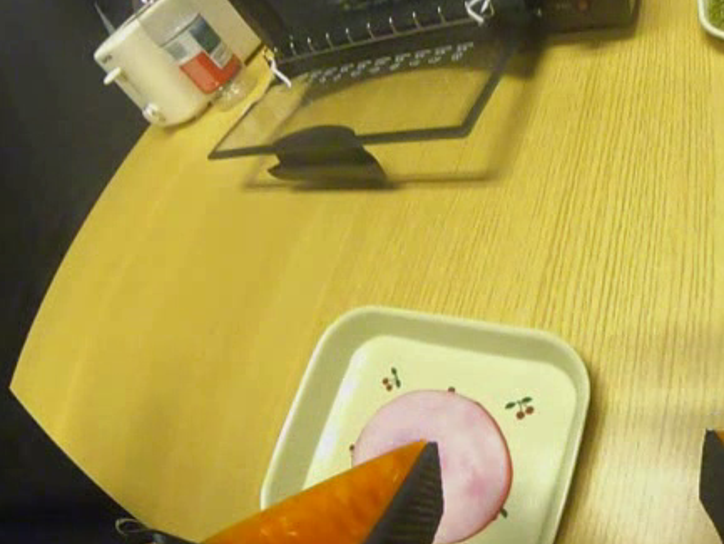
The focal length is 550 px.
Q1. The round pink slice located at (472,467) and the white toaster located at (152,64): how much farther off is the second one?
A1. 33.3 centimetres

Q2. The point at (537,519) and the square cream plate located at (355,389): how much farther off is the second one?
A2. 8.5 centimetres

Q3. The point at (522,370) and the point at (158,302): how much farther off is the second one?
A3. 21.1 centimetres

Q4. The point at (529,345) and the point at (186,189): how much farther off is the second one?
A4. 30.1 centimetres

Q5. The point at (484,513) and the point at (336,268): how much farther off is the second one?
A5. 13.4 centimetres

Q6. how far is the round pink slice located at (472,467) from the white toaster located at (152,64) in real life
A6. 55.7 centimetres

